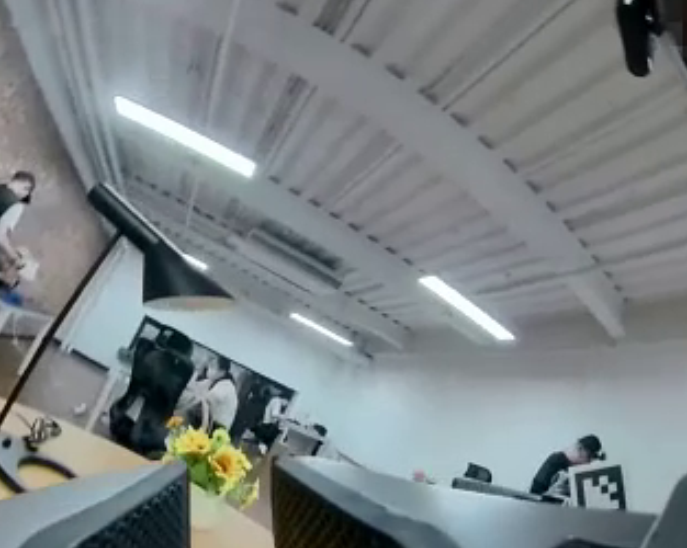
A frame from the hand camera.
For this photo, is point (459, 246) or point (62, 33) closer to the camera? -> point (62, 33)
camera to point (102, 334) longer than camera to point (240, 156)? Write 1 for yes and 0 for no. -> 1
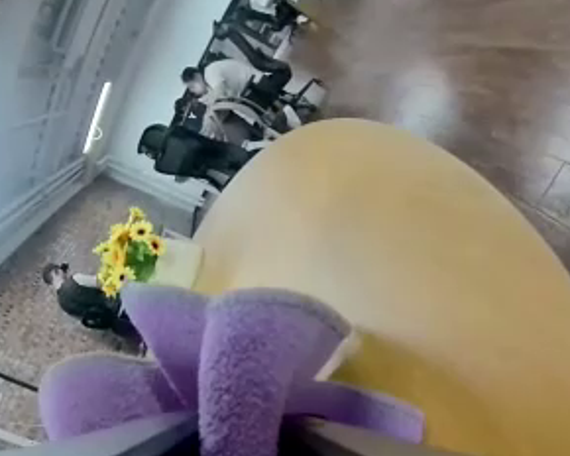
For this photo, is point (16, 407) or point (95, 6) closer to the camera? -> point (16, 407)
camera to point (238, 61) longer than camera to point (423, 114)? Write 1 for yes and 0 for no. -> 1
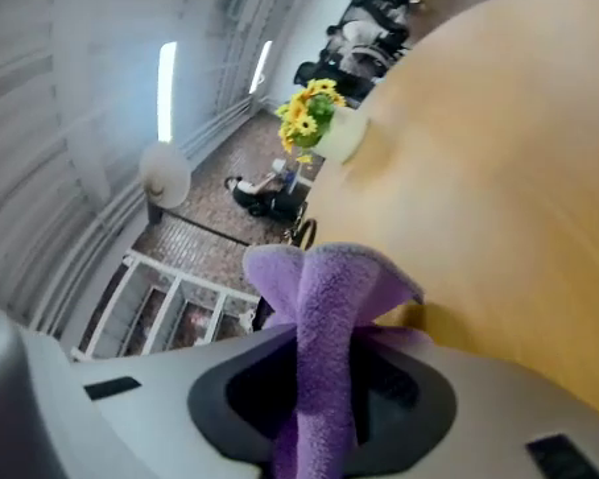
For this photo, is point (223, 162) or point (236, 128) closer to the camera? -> point (223, 162)
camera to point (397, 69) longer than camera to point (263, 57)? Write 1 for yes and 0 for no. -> 0
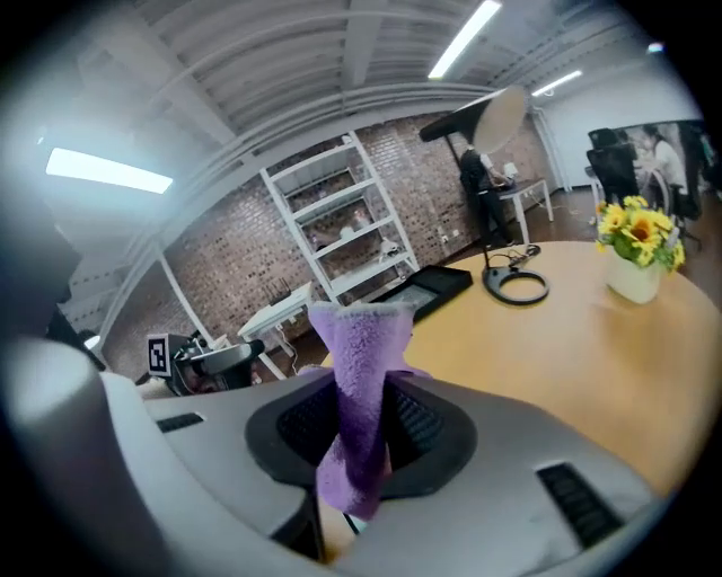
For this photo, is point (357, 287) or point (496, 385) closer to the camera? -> point (496, 385)
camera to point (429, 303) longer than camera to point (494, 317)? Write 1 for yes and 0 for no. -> 1
